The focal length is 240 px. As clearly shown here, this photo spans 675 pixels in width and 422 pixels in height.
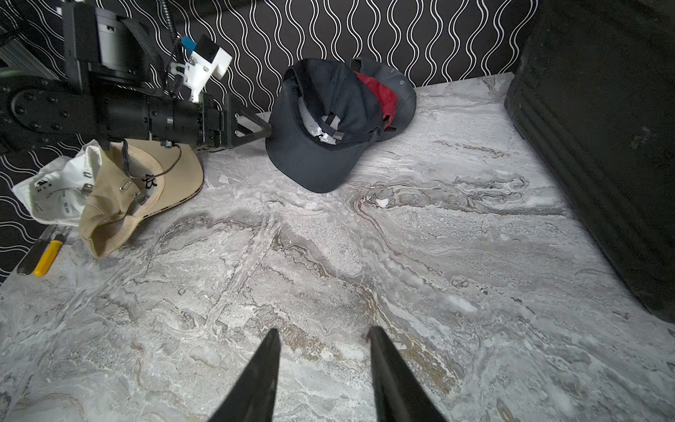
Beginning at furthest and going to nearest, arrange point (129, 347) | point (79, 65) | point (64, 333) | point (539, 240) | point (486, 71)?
point (486, 71) → point (64, 333) → point (129, 347) → point (539, 240) → point (79, 65)

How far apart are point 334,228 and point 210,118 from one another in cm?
24.7

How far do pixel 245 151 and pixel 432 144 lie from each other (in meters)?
0.426

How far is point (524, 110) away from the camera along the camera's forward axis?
0.354 meters

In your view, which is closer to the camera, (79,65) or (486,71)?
(79,65)

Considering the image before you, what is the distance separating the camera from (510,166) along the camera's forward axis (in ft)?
1.298

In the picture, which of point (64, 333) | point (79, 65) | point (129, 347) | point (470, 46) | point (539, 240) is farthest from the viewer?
point (470, 46)

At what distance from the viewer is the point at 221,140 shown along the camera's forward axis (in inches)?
13.95

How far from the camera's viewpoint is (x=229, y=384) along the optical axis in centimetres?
31.2

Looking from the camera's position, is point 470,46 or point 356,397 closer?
point 356,397

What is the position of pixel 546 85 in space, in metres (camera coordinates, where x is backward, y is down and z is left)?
(-0.291, -0.140, -0.271)

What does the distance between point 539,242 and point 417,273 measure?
0.170 metres

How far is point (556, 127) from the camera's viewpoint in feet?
0.953

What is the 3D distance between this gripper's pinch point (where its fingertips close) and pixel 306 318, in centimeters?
26.2

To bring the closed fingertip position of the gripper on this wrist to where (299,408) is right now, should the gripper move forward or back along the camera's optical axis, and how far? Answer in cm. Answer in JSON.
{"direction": "forward", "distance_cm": 18.7}

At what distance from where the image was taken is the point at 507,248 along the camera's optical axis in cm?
33.0

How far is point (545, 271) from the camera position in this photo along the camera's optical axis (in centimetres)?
30.5

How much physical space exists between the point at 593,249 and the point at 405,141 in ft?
1.023

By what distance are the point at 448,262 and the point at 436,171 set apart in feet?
0.531

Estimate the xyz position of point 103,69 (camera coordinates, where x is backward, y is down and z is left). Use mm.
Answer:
(-263, -143, 250)

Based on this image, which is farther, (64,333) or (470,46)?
(470,46)

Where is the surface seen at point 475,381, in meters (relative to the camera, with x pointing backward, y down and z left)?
(-0.262, 0.182, -0.165)

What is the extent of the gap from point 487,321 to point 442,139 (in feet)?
1.020

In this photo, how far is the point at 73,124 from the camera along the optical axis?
0.851 ft

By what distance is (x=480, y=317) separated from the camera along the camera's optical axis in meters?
0.293

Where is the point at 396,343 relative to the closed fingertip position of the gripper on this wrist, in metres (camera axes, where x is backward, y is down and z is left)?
(-0.202, 0.110, -0.087)

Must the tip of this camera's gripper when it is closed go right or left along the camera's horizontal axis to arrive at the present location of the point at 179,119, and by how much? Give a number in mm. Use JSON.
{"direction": "left", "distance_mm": 202}
